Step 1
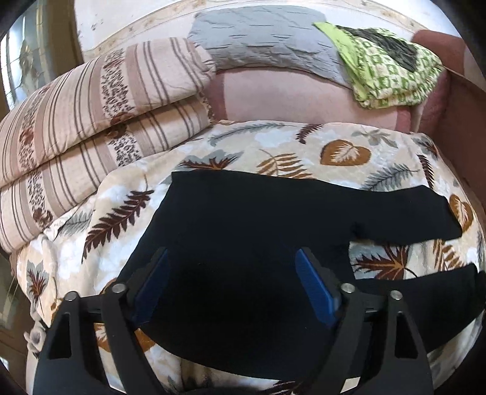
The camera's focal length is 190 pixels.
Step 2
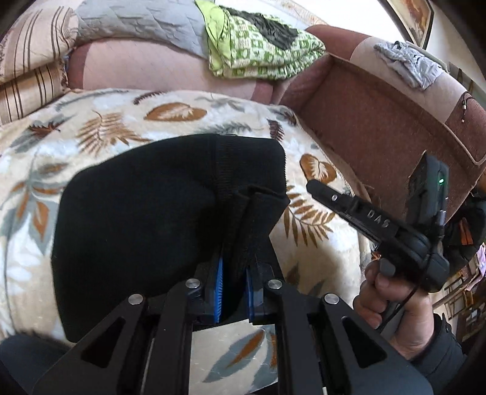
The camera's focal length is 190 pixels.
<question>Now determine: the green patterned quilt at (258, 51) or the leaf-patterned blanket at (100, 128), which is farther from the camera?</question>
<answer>the green patterned quilt</answer>
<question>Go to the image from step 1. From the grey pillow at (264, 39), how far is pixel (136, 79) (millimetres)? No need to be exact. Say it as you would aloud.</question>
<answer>four hundred three millimetres</answer>
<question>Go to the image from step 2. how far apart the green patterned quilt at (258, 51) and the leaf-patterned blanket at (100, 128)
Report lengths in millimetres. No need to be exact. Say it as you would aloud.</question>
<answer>four hundred ninety-eight millimetres</answer>
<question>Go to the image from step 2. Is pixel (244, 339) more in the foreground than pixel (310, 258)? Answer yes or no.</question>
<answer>yes</answer>
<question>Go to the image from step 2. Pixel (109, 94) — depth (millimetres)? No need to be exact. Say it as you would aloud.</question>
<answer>three hundred sixty-nine millimetres</answer>
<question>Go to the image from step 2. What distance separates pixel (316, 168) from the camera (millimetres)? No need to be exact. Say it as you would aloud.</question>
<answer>four hundred twenty-two millimetres</answer>
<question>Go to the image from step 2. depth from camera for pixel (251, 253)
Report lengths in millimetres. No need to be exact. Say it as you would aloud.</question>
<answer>ninety-six millimetres</answer>
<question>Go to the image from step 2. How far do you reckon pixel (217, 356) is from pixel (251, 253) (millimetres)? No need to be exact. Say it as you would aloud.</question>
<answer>one hundred twenty millimetres</answer>
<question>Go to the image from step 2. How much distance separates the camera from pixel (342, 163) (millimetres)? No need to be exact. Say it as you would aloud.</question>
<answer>five hundred seventeen millimetres</answer>
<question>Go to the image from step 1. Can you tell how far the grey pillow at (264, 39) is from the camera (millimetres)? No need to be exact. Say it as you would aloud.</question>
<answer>four hundred seventeen millimetres</answer>
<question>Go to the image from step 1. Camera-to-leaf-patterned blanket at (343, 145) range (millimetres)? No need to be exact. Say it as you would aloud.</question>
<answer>three hundred eighty-eight millimetres</answer>
